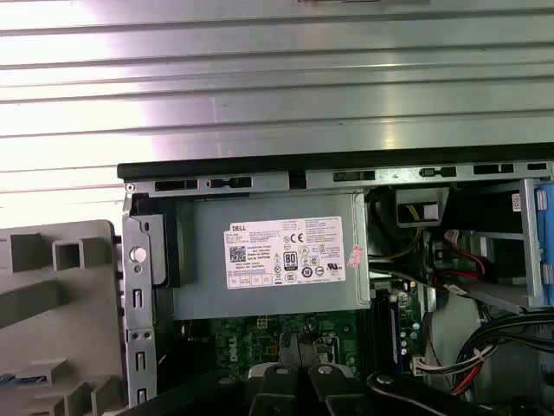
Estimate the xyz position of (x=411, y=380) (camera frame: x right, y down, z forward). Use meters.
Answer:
(0.042, 0.052, 0.106)

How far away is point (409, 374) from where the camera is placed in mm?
352

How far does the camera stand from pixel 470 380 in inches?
12.43

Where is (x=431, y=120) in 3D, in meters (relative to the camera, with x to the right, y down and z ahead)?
(0.178, -0.105, 0.389)

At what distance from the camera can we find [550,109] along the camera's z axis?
0.393 metres

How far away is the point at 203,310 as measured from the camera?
0.729ft

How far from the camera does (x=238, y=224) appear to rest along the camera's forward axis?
0.224 meters

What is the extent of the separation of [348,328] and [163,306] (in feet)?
0.713

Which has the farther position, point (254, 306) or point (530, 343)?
point (530, 343)

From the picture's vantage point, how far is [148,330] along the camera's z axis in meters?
0.208

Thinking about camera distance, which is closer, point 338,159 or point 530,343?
point 338,159

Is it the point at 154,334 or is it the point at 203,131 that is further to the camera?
the point at 203,131

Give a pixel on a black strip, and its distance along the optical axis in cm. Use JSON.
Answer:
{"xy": [381, 328], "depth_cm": 36.0}

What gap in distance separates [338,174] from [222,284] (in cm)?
10.2

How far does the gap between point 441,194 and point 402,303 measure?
0.177 meters

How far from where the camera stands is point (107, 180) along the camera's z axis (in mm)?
378

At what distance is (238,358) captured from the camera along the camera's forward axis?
362 mm

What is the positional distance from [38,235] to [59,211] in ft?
0.107
